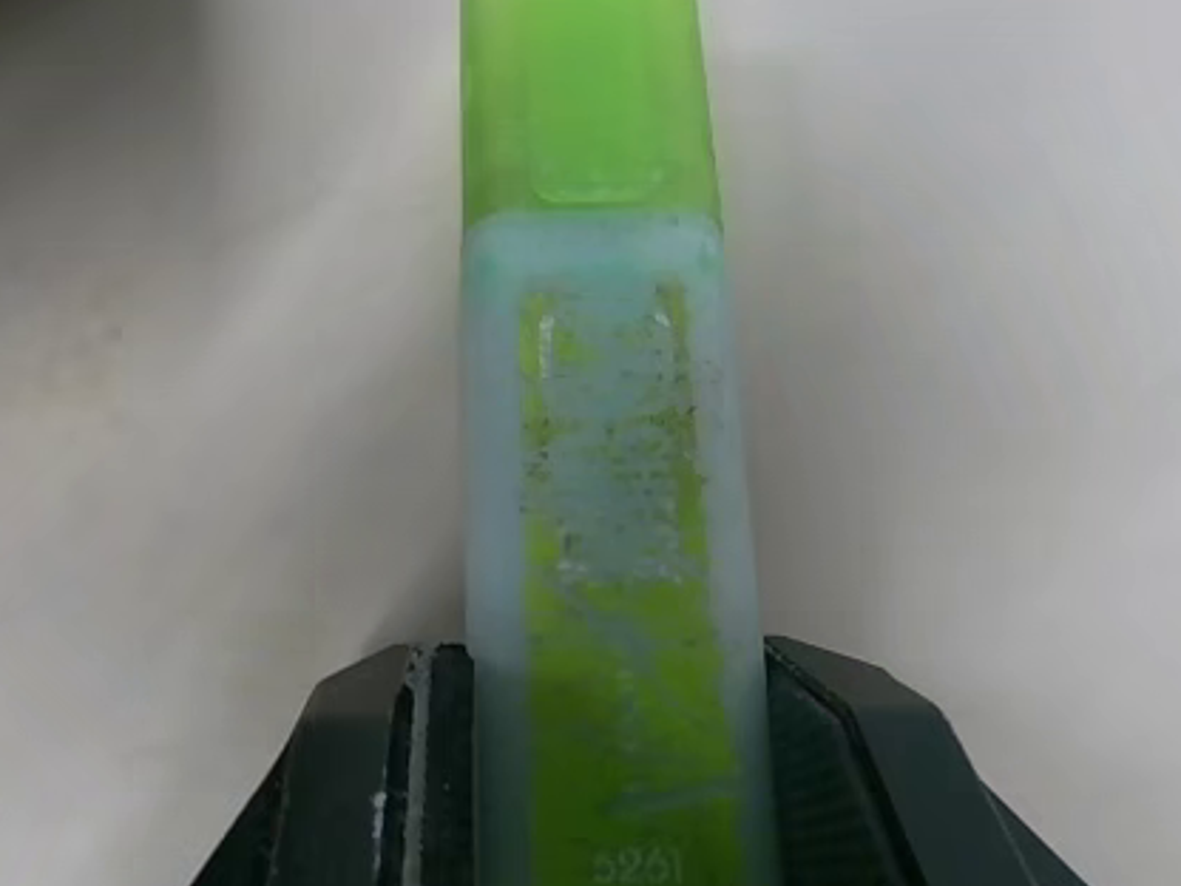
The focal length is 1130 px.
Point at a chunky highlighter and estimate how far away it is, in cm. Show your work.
Pixel: (620, 566)
Endpoints: (470, 535), (748, 526)
Span in pixels = √((748 - 470)² + (535 - 526)²) = 278 px
Actual span ≈ 2.1 cm
Depth = focal length × actual span / span in pixels = 1130 × 2.1 / 278 = 8.5 cm
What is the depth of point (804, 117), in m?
0.119
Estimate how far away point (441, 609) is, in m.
0.102
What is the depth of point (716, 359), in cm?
9.0
